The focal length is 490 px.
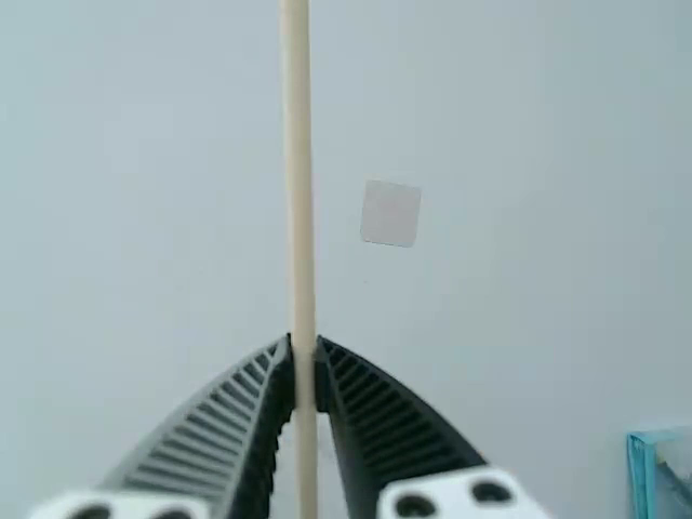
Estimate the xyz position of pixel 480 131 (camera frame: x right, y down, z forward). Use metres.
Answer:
(0.126, -0.122, 0.454)

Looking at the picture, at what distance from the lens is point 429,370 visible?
49.1 centimetres

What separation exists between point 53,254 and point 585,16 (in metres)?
0.509

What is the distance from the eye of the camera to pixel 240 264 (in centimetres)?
43.9

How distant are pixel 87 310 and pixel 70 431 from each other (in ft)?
0.355

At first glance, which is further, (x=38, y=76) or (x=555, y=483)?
(x=555, y=483)

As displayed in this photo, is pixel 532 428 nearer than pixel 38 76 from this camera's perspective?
No

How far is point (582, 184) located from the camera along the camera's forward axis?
480mm

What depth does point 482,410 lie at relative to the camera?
50.8 cm

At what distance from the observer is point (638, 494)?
0.521 m

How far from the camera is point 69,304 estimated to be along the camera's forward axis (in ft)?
1.355

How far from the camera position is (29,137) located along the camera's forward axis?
15.35 inches

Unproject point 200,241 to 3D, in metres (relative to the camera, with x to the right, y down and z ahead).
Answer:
(-0.127, -0.019, 0.429)

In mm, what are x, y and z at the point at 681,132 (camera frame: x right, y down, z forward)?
(334, -130, 485)

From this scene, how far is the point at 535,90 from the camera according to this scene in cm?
45.3

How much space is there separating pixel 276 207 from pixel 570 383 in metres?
0.359

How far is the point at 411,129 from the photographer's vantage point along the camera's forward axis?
1.459 feet

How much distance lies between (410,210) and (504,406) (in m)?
0.231

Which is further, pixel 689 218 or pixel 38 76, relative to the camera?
pixel 689 218

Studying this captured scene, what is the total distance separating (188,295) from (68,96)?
186mm

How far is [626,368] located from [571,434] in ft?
0.304
